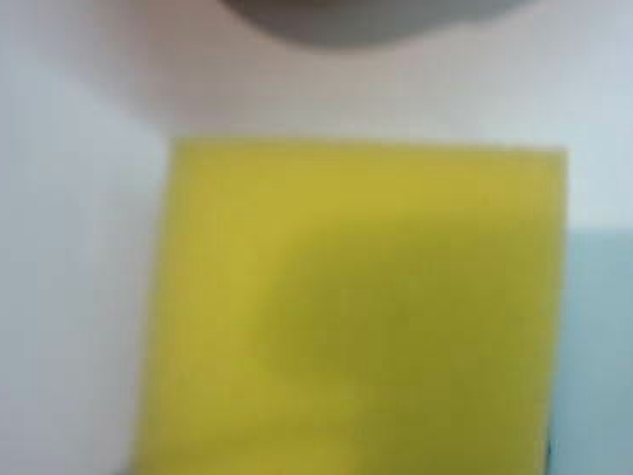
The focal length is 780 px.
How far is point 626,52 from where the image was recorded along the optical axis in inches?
6.07

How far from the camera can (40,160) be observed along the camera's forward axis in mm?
186

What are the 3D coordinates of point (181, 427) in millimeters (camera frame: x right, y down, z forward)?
(-22, 31, 128)

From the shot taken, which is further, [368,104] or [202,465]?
[368,104]

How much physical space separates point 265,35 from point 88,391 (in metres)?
0.09

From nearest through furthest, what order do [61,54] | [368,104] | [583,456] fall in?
[583,456] → [368,104] → [61,54]

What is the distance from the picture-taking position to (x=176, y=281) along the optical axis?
0.444 feet

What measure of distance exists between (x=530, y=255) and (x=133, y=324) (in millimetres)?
89

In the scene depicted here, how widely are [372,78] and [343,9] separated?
0.060ft

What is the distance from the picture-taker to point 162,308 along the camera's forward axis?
0.444ft

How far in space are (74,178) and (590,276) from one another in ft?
0.38

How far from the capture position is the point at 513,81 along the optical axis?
0.16 meters

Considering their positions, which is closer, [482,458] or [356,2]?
[482,458]

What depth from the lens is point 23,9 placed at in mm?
199

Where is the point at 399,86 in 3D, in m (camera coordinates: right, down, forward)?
(0.018, -0.032, 0.166)

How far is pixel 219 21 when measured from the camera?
0.598 feet

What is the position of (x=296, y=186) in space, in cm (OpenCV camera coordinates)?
(-0.3, -0.9, 13.4)

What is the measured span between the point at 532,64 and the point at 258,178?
0.210ft

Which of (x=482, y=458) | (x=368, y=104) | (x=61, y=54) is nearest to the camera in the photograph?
(x=482, y=458)

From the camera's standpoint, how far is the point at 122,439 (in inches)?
6.45

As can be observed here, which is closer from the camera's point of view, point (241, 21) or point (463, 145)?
point (463, 145)

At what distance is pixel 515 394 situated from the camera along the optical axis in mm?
116
